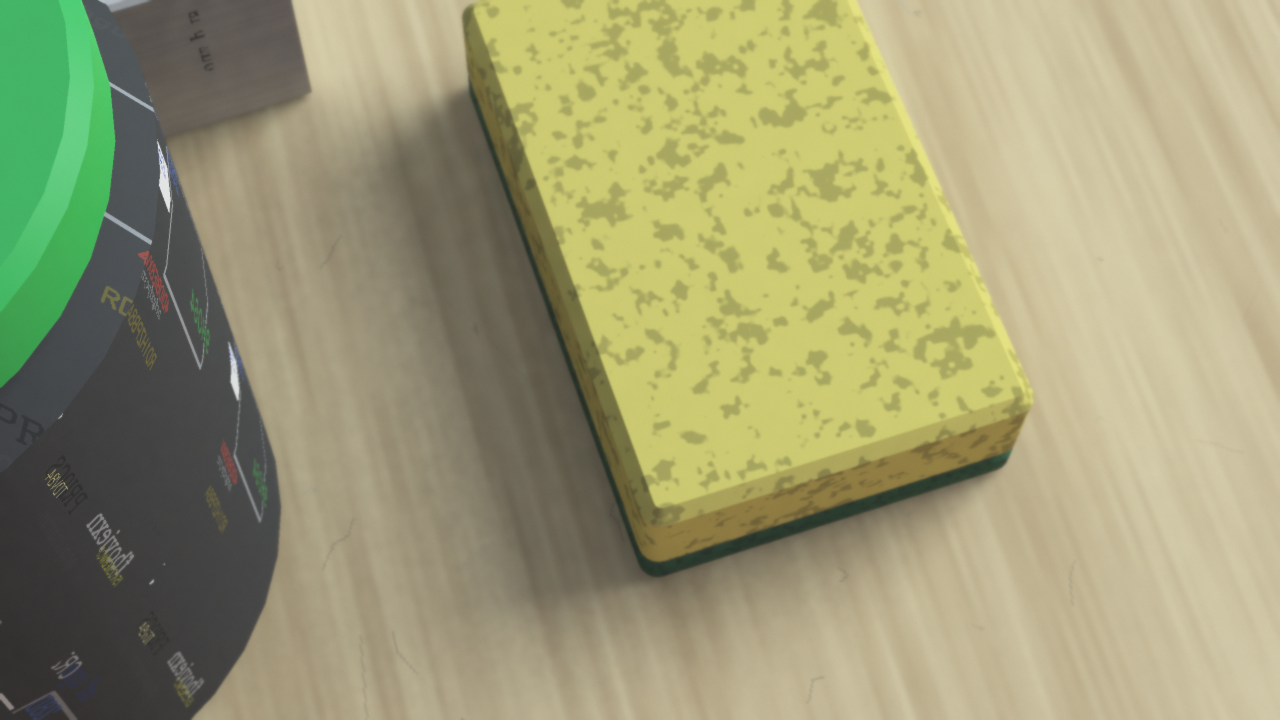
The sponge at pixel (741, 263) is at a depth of 33.5 centimetres.
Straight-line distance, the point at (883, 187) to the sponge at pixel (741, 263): 2.6 centimetres.
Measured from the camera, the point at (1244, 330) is 35.9 centimetres away.
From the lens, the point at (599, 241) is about 33.6 centimetres away.
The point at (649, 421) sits 32.4 centimetres from the camera.
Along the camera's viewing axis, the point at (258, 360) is 35.4 centimetres out.
